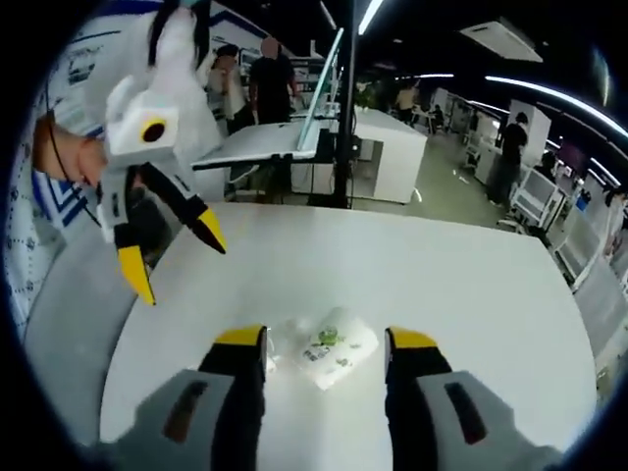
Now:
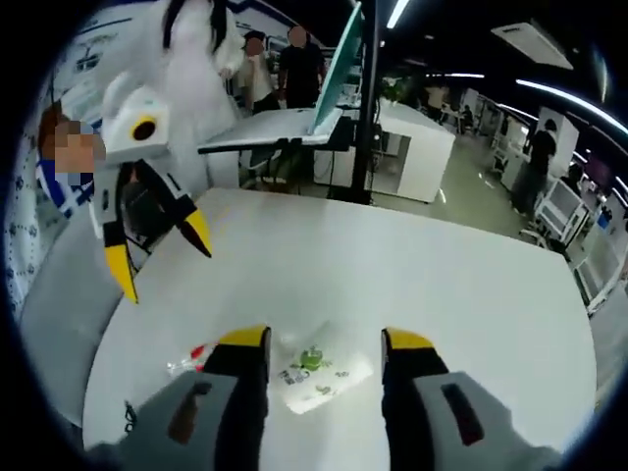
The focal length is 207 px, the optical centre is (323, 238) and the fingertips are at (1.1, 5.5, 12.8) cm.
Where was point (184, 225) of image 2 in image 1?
[197, 223]
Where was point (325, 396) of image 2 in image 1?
[344, 368]
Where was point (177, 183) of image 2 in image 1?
[185, 184]
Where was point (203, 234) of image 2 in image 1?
[217, 231]
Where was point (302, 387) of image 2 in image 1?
[324, 361]
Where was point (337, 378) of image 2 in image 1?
[352, 350]
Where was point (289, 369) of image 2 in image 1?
[311, 348]
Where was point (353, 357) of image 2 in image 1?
[362, 331]
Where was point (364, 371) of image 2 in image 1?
[374, 342]
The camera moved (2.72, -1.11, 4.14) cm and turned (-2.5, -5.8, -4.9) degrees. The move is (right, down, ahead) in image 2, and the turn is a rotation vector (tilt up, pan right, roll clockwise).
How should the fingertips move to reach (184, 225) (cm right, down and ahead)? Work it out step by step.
Same point in image 1: (197, 223)
Lens distortion: too large to triangulate
Depth: about 17.2 cm
Right of the camera: about -13.7 cm
Down from the camera: about -1.4 cm
From the fingertips = (right, down, depth) - fingertips = (-13.7, -1.4, 17.2) - (1.1, 5.5, 12.8) = (-14.8, -6.9, 4.4) cm
If I closed now, would that point be between the fingertips? no
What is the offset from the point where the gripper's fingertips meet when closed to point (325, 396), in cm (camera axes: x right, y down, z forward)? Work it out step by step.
Same point in image 1: (344, 368)
Lens distortion: too large to triangulate
Depth: about 14.2 cm
Right of the camera: about 0.2 cm
Down from the camera: about 13.8 cm
From the fingertips = (right, down, depth) - fingertips = (0.2, 13.8, 14.2) - (1.1, 5.5, 12.8) = (-0.9, 8.3, 1.4) cm
If I closed now, would that point be between the fingertips? no
